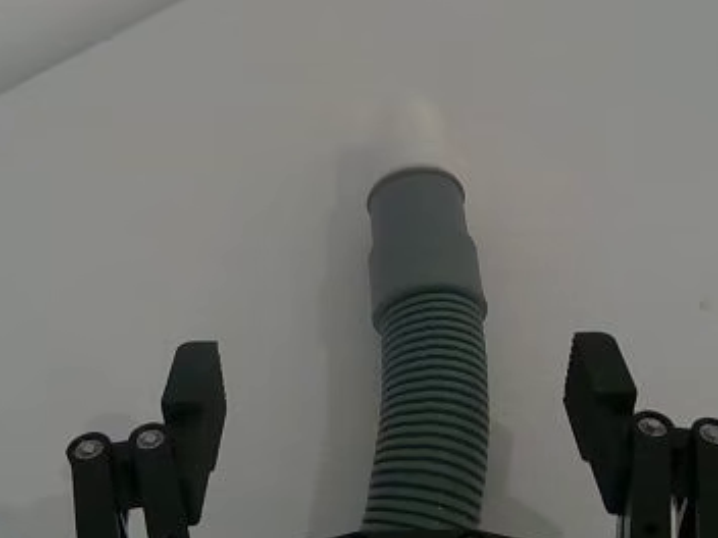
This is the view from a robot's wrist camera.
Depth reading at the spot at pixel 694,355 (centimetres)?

21.6 centimetres

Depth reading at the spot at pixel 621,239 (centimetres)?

24.3 centimetres

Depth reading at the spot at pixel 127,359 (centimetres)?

24.2 centimetres

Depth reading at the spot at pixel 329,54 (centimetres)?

30.9 centimetres

